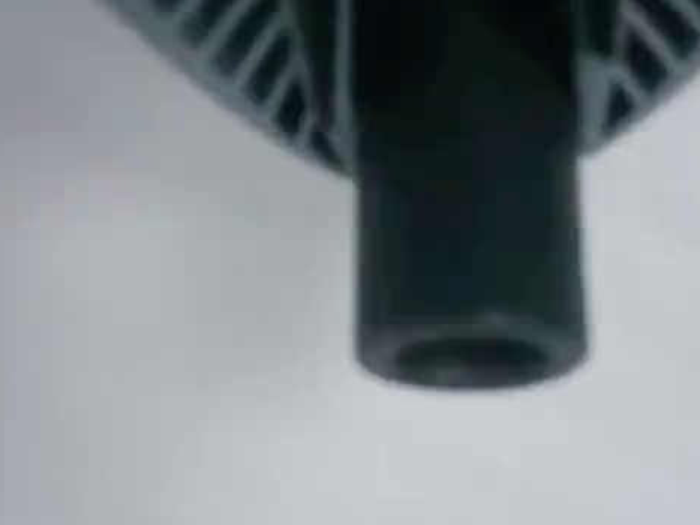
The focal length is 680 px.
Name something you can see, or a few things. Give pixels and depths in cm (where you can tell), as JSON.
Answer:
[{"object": "white sheet", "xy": [102, 441], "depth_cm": 18.2}, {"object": "black sleeve", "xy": [468, 269]}]

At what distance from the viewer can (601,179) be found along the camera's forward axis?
0.182m

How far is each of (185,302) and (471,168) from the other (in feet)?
0.435

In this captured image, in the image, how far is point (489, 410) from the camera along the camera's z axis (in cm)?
16.5

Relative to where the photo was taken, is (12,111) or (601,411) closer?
(601,411)

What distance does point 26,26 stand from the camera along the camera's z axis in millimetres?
242

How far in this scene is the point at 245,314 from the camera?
18.7 cm

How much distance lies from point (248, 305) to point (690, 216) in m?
0.120

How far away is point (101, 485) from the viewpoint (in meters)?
0.178

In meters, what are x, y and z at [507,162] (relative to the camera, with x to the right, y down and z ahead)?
(0.018, -0.011, 0.075)

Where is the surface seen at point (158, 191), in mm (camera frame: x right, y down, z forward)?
(-57, -21, 207)

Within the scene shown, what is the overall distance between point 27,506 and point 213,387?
0.055 metres

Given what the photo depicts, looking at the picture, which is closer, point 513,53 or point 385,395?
point 513,53

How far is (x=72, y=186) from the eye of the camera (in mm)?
214

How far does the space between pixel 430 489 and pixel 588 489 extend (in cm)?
3.7

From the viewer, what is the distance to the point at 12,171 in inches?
8.65

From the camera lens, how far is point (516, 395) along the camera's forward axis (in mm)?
165
